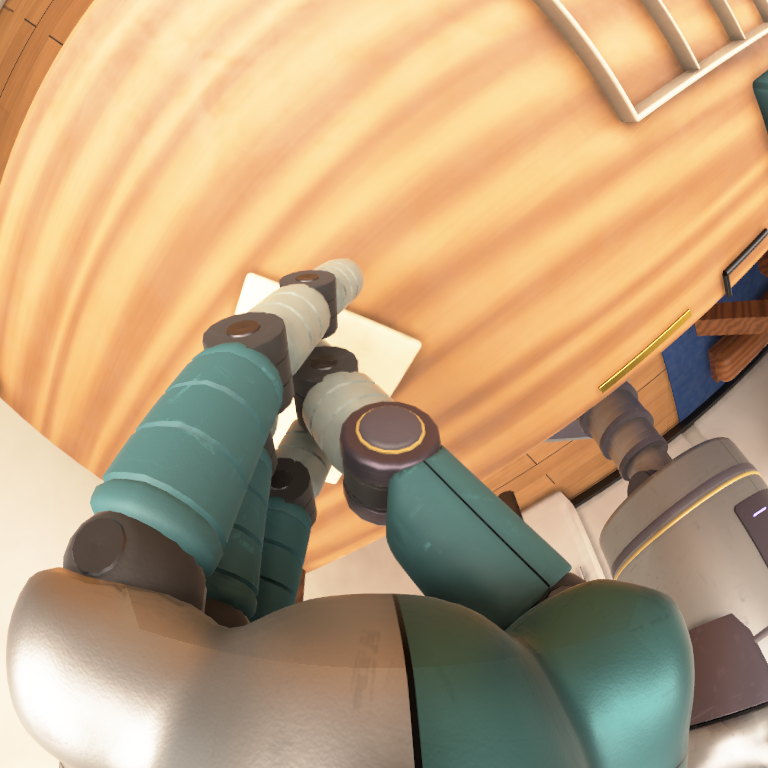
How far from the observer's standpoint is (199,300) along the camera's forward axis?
246mm

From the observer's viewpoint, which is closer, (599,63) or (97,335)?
(599,63)

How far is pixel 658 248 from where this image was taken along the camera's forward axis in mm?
231

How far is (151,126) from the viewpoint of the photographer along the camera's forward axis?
16.6 cm

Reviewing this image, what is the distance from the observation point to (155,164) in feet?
0.60

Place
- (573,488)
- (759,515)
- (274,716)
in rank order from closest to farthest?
(274,716), (759,515), (573,488)

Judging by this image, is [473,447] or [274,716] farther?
[473,447]

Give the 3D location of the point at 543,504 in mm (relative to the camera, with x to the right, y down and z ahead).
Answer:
(861, 650, 1750)

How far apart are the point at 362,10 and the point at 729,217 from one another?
0.36 metres

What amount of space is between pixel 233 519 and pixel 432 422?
7.6cm

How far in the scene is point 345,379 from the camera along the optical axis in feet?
0.49

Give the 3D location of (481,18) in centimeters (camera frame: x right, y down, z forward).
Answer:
(6.2, -23.2, 14.0)

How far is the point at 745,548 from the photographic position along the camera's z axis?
0.28m

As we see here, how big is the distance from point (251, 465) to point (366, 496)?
0.162 ft

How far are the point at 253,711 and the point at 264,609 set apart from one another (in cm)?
9.6

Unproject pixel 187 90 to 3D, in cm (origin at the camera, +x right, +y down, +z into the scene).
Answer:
(-12.9, -19.2, 15.6)

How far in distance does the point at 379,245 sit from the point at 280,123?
0.11 metres

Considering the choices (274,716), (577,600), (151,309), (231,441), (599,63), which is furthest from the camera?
(151,309)

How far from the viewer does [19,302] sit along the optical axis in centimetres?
22.1

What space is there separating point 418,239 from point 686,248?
0.25m

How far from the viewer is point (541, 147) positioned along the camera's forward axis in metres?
0.19

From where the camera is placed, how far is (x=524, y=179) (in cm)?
20.7

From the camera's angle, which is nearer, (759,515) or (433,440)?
(433,440)
